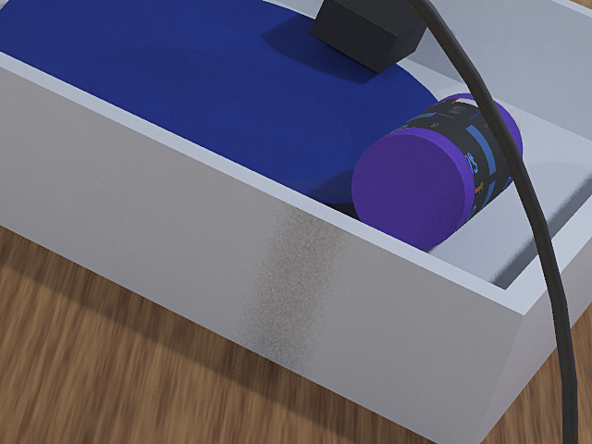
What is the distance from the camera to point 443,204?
92.5cm

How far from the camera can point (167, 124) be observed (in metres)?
1.04

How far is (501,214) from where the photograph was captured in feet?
3.52

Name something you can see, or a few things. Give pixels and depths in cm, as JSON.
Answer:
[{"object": "bottle", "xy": [433, 172], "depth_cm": 92.2}]

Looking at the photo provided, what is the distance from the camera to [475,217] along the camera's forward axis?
105.9 centimetres

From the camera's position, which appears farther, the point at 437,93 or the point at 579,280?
the point at 437,93

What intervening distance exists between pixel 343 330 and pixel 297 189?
16.2 centimetres

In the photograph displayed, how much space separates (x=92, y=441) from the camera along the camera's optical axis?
2.583 feet

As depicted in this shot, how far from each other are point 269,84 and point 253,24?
58mm

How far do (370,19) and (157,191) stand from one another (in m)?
0.29

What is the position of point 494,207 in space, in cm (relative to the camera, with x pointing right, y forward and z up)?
(10.8, 107.6, 0.8)

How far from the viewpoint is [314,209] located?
851 mm

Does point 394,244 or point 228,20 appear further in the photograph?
point 228,20

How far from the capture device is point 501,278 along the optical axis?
3.296ft

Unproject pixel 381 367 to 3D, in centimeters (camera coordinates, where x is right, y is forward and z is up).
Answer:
(3.7, 85.6, -6.3)

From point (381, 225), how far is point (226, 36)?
10.12 inches

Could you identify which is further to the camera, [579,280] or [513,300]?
[579,280]

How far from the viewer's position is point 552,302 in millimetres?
696
